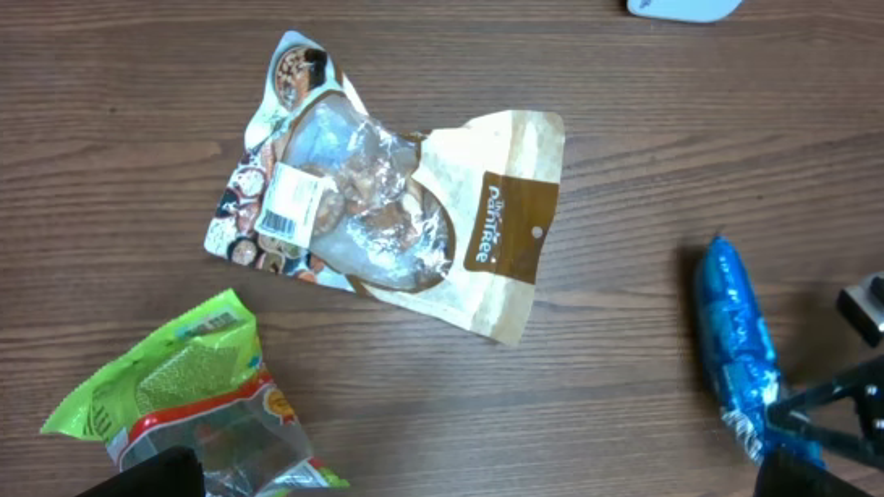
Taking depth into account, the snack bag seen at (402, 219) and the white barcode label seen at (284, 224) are 0.077 m apart.
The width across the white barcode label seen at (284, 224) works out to 0.034 m.
